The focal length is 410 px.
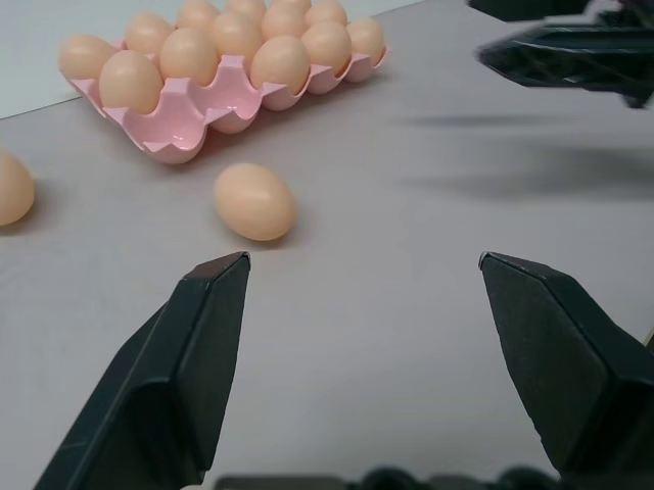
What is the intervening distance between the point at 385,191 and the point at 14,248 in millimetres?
211

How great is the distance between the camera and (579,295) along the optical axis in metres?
0.073

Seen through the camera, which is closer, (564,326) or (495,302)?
(564,326)

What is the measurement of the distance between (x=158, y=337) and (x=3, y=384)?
0.146 m

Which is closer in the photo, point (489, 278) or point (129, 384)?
point (129, 384)

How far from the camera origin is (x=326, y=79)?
12.05 inches

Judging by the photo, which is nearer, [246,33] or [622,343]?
[622,343]

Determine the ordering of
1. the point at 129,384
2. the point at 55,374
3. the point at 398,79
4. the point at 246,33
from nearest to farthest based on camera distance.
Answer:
the point at 129,384 → the point at 55,374 → the point at 246,33 → the point at 398,79

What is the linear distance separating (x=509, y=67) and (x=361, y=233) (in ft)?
0.390

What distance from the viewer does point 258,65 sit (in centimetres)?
28.3

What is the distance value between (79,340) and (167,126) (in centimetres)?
14.7

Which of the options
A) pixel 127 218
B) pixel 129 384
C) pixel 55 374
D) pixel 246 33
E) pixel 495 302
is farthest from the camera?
pixel 246 33

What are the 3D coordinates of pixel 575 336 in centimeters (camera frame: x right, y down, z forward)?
(4.1, 1.5, 6.6)

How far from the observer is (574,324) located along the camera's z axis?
0.219 ft

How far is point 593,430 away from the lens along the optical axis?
0.062 metres

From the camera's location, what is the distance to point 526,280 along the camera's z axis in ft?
0.266

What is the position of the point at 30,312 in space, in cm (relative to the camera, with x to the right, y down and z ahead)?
(-13.7, 3.0, 18.2)

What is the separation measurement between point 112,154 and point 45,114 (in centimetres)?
7.3

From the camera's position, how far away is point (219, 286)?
0.078 meters

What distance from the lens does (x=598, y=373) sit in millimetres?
61

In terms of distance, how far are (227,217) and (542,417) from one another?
176 millimetres

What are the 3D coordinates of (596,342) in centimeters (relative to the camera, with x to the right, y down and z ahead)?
(4.3, 1.5, 6.3)

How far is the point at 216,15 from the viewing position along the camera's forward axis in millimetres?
315
